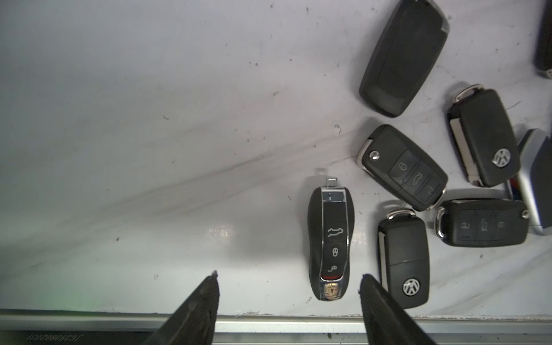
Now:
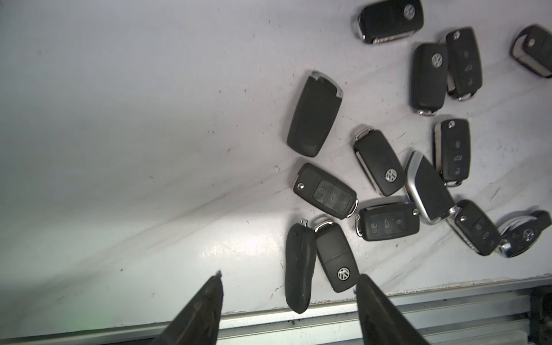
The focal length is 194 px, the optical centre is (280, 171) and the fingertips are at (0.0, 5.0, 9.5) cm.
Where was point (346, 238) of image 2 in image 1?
[426, 239]
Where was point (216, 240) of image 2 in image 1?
[244, 216]
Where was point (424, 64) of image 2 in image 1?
out of view
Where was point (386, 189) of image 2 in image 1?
[490, 176]
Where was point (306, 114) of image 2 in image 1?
[398, 49]
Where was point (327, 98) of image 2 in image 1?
[428, 31]
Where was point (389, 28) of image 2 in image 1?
out of view
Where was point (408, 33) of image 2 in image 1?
out of view
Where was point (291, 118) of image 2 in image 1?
[368, 58]
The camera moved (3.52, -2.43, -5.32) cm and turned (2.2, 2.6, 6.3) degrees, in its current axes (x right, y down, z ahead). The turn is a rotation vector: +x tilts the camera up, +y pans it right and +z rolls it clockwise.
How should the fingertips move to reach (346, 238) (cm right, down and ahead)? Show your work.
Match in image 1: (426, 239)
Lens distortion: small
Corrected for the turn = (426, 239) rotated by (-2.2, -2.6, -6.3) degrees = (421, 229)
Shift in x = 421 - 346 = 75 px
Pixels from centre = 421 - 280 = 141 px
Depth = (focal length * move right - pixels from centre * move ahead) / shift = (194 * 3.52 - 141 * (-5.32)) / 75 = (682.88 - (-750.12)) / 75 = 1433 / 75 = 19.1 cm
Right of the camera ~ 6.4 cm
Down from the camera ~ 6.2 cm
From the fingertips = (right, down, depth) - fingertips = (6.4, 6.2, 19.1) - (0.0, 5.0, 9.5) = (6.4, 1.2, 9.6) cm
Between the fingers? no
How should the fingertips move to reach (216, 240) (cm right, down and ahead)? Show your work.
Match in image 1: (244, 216)
Lens distortion: small
Corrected for the turn = (244, 216) rotated by (-2.2, -2.6, -6.3) degrees = (240, 229)
Shift in x = 240 - 216 = 24 px
Pixels from centre = 240 - 280 = -40 px
Depth = (focal length * move right - pixels from centre * move ahead) / shift = (194 * 3.52 - (-40) * (-5.32)) / 24 = (682.88 - 212.8) / 24 = 470.08 / 24 = 19.6 cm
Right of the camera ~ -6.6 cm
Down from the camera ~ 6.5 cm
From the fingertips = (right, down, depth) - fingertips = (-6.6, 6.5, 19.6) - (0.0, 5.0, 9.5) = (-6.6, 1.5, 10.1) cm
Between the fingers? no
